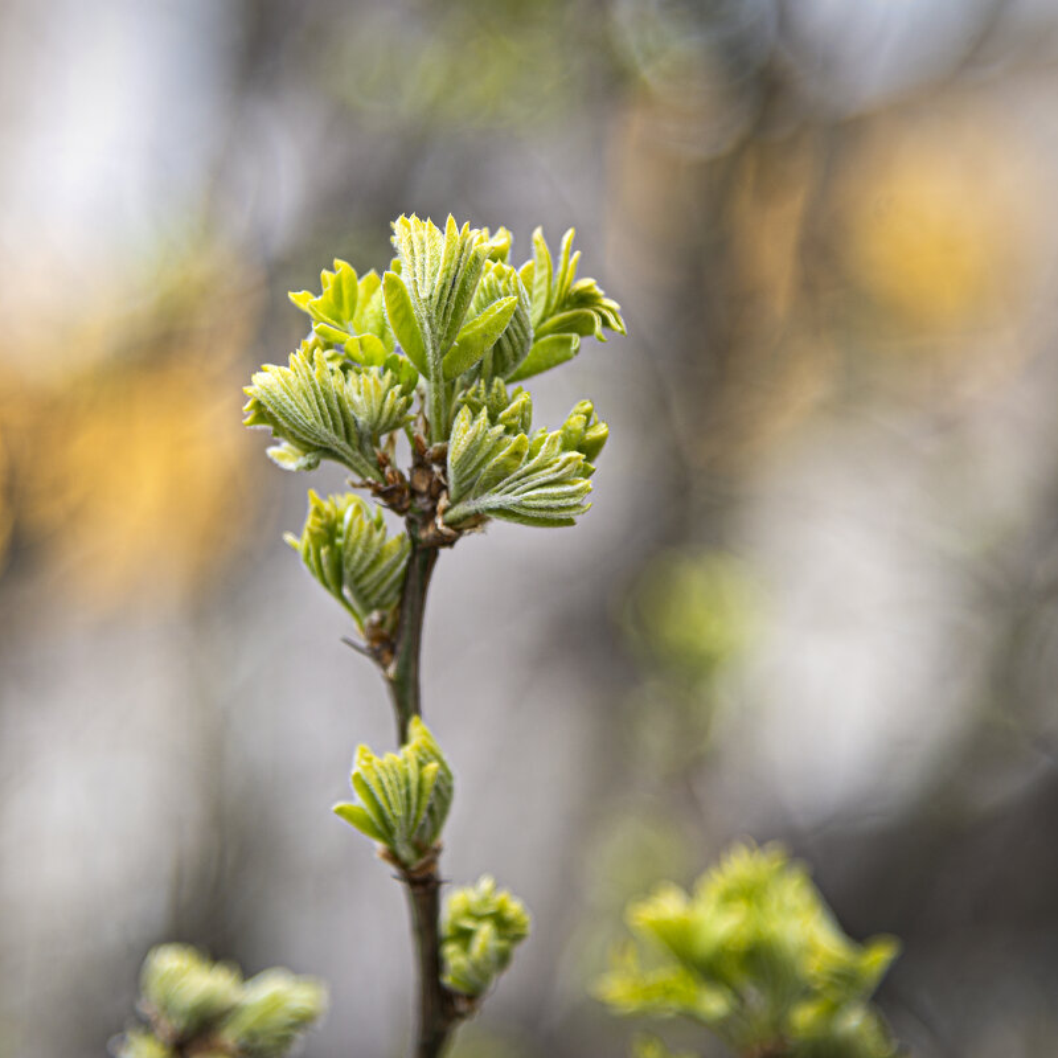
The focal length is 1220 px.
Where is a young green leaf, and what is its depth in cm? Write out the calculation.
Pixel: (325, 410)
Endpoints: (247, 402), (405, 419)
Apparent span = √((405 - 247)² + (419 - 402)²) = 159 px
Real span ≈ 1.8 cm
Distance = focal length · real span / apparent span = 1220 · 1.8 / 159 = 13.8 cm
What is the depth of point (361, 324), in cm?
14.4
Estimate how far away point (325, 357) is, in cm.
14.2
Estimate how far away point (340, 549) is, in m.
0.144
